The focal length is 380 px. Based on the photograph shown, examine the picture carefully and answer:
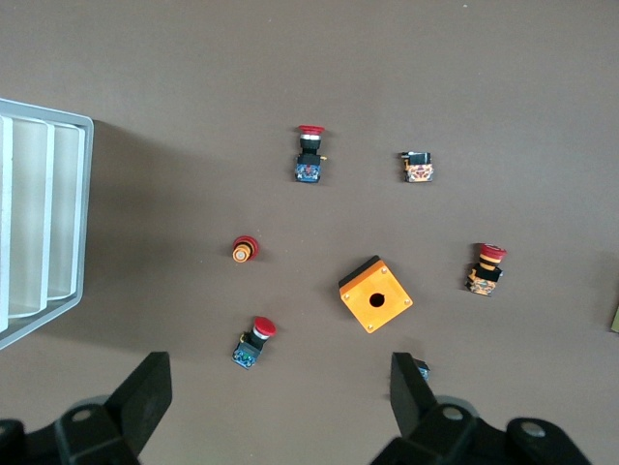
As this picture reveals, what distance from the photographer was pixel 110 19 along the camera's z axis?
1.694 ft

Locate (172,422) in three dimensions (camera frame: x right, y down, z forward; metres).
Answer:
(-0.239, 0.319, 0.639)

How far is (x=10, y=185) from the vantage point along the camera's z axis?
0.414 m

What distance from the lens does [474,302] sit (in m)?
0.599

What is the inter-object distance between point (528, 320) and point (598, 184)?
23.4 centimetres

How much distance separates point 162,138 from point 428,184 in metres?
0.401

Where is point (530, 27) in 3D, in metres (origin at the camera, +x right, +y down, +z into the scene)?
(0.306, -0.293, 0.520)

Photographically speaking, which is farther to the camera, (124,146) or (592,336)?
(592,336)

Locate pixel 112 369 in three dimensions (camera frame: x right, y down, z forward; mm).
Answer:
(-332, 221, 618)

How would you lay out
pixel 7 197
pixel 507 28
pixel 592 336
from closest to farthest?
pixel 7 197
pixel 507 28
pixel 592 336

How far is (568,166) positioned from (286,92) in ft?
1.422

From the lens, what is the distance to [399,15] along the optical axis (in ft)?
1.695

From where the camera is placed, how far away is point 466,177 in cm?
56.1

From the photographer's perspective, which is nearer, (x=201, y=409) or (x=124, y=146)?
(x=124, y=146)

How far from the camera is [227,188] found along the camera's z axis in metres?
0.562

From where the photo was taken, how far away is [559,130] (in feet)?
1.797

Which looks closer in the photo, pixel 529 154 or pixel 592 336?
pixel 529 154

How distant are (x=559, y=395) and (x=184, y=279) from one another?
2.153 ft

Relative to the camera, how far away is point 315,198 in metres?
0.565

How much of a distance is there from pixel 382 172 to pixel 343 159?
0.201 feet

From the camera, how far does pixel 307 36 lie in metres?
0.522

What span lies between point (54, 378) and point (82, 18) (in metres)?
0.560

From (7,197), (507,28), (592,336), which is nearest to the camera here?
(7,197)
